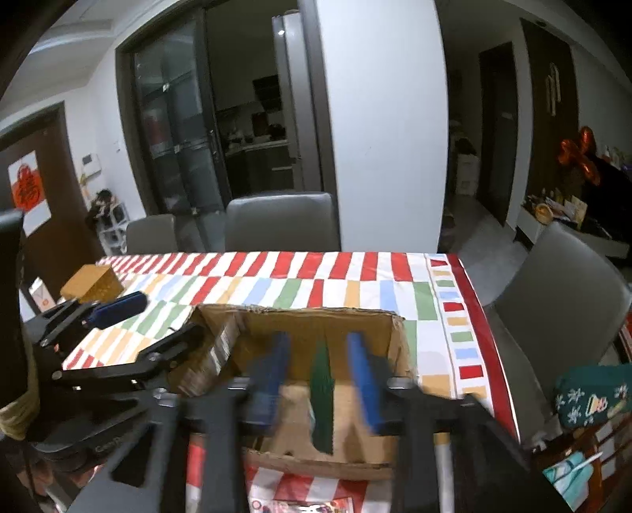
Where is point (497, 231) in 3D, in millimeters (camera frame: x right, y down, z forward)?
(1863, -429, 2033)

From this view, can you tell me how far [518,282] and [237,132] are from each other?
12.655 feet

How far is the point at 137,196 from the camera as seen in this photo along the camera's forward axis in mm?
1506

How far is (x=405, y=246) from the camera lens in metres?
1.382

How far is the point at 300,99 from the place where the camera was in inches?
44.35

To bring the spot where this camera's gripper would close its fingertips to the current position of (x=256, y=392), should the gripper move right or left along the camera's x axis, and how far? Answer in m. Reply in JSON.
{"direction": "left", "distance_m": 0.025}

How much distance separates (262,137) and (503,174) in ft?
10.678

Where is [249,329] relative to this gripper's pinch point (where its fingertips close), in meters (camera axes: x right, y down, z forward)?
(-0.081, 0.029, 0.138)

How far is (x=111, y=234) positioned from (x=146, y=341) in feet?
6.316

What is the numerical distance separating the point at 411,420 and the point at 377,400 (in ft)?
0.055

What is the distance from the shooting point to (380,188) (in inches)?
47.53

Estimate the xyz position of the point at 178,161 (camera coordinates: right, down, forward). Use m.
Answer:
(-1.010, -0.793, 1.400)

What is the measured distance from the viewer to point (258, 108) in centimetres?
289.8

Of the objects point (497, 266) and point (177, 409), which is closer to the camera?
point (177, 409)

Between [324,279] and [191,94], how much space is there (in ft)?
5.071

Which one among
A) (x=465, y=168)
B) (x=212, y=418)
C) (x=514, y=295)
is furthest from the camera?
(x=465, y=168)

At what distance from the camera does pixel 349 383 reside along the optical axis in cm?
30.8

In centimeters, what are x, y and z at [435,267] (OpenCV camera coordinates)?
(26.4, -1.0, 51.1)

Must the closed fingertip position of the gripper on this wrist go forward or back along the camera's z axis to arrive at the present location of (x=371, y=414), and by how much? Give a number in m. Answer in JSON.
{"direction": "back", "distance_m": 0.055}

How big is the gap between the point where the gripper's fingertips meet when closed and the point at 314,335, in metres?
0.132

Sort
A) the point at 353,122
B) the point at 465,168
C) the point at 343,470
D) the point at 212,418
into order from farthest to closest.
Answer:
the point at 465,168 → the point at 353,122 → the point at 343,470 → the point at 212,418

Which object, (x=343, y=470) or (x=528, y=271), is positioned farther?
(x=528, y=271)

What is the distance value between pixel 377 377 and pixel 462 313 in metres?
0.389

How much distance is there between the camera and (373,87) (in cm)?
89.2

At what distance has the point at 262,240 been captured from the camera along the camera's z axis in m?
0.731

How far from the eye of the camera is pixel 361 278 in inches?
20.17

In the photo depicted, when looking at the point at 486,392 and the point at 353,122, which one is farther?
the point at 353,122
